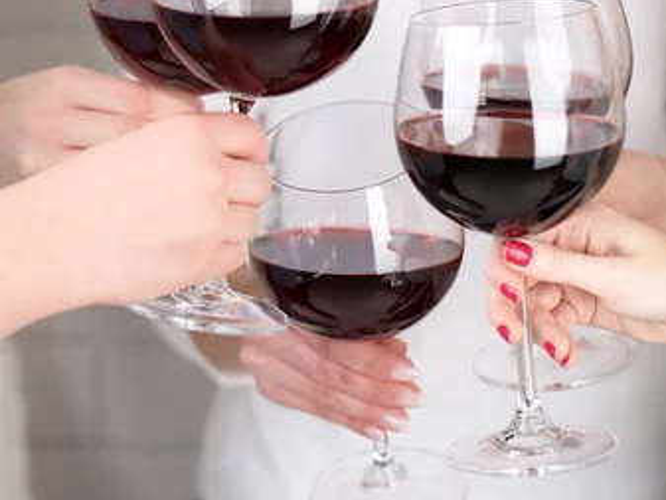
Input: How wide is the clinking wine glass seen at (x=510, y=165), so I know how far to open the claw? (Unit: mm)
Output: 90 mm wide.
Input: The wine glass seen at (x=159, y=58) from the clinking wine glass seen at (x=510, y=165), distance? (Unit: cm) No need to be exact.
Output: Roughly 21 cm in a straight line.
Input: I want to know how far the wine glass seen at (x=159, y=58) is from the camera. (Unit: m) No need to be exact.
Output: I'd estimate 1.11 m.
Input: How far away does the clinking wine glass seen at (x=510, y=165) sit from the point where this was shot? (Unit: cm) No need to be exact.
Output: Around 100 cm.
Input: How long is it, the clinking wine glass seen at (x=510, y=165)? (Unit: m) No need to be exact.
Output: That's around 0.20 m.
